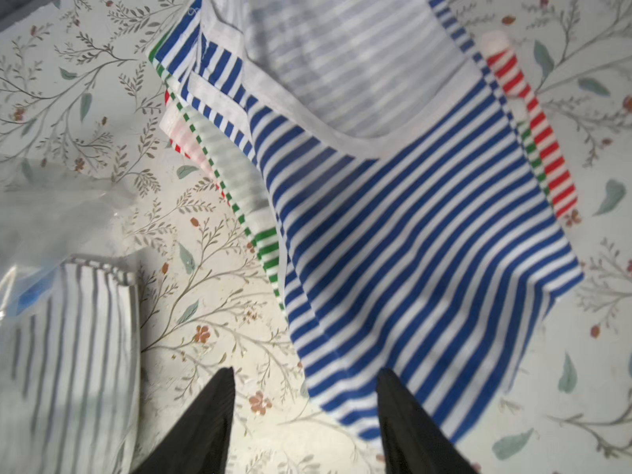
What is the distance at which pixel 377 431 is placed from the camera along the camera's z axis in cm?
14.3

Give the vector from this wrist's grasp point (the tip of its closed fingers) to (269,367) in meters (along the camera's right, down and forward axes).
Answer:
(-0.038, 0.054, 0.131)

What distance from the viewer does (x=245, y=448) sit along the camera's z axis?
22.6cm

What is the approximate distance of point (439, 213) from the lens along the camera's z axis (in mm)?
157

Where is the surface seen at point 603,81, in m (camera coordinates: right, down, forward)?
(0.215, -0.108, 0.203)

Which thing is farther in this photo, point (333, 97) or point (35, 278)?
point (35, 278)

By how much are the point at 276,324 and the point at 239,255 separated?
66 mm

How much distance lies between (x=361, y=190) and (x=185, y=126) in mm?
140

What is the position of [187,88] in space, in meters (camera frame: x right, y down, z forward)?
(-0.087, -0.094, 0.177)

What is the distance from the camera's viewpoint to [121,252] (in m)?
0.26

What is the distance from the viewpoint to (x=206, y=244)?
243 millimetres

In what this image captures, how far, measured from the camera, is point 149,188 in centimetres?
25.6

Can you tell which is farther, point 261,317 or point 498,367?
point 261,317

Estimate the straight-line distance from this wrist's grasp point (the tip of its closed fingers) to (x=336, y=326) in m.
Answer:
0.05

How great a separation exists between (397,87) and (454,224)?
8.2cm

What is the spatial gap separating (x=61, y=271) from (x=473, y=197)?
37.2 cm

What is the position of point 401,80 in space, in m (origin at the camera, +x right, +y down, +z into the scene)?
(0.050, -0.086, 0.157)

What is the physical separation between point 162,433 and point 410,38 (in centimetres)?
34.6

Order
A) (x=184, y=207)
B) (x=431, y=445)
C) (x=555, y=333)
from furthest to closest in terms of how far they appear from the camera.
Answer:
(x=184, y=207)
(x=555, y=333)
(x=431, y=445)

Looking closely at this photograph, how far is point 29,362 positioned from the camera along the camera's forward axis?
0.859 feet

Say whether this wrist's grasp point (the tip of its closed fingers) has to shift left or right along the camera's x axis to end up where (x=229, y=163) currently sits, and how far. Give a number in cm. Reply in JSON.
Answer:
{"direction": "left", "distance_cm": 5.9}

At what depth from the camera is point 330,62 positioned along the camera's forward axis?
151 millimetres

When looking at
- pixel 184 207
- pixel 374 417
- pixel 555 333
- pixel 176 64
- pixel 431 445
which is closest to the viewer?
pixel 431 445

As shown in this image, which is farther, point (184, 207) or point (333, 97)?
point (184, 207)

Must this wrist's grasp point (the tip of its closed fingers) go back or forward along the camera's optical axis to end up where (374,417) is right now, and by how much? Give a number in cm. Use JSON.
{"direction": "forward", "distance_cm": 4.4}

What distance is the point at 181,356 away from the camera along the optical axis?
24.0cm

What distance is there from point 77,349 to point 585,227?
0.45 metres
